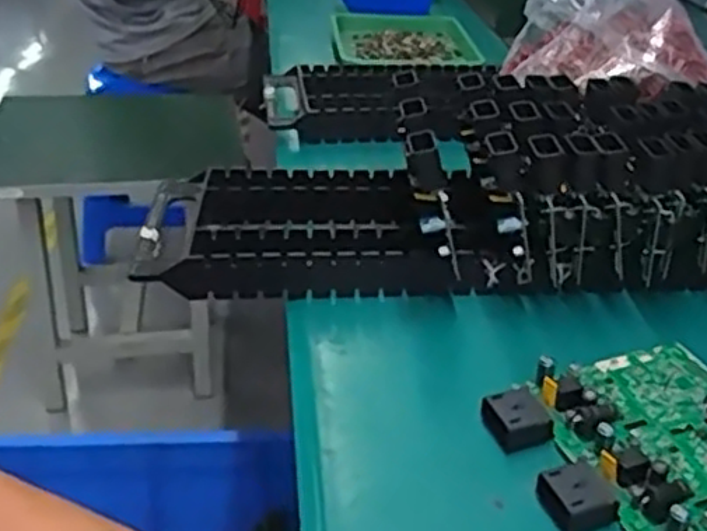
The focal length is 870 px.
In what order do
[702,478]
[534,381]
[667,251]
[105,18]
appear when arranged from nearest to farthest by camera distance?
1. [702,478]
2. [534,381]
3. [667,251]
4. [105,18]

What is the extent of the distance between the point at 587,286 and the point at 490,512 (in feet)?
0.739

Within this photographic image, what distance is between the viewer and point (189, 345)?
1.622 meters

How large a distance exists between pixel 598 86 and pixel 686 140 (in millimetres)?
102

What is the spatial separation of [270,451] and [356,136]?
0.419 m

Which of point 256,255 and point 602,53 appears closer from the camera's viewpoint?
point 256,255

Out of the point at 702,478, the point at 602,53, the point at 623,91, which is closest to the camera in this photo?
the point at 702,478

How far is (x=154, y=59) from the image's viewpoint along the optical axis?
6.234ft

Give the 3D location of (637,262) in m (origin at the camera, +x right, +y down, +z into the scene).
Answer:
(0.186, -0.002, 0.549)

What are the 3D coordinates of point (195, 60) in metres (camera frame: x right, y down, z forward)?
(-0.327, -0.433, 1.872)

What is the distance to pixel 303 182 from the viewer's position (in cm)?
67.1

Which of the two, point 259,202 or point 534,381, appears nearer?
point 534,381

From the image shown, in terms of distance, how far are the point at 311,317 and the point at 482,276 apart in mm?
116

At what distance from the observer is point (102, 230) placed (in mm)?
2014

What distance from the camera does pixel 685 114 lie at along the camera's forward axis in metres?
0.587

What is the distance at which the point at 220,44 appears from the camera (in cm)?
185.5

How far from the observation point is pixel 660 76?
0.789 meters

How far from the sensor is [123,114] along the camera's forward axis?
160.5cm

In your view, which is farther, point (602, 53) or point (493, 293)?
point (602, 53)

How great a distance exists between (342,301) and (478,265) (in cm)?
9.3

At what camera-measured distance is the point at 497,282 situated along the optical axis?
58.0 centimetres

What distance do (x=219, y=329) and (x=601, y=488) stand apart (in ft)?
4.774

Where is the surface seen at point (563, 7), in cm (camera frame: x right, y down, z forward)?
(22.3, -27.6, 88.8)
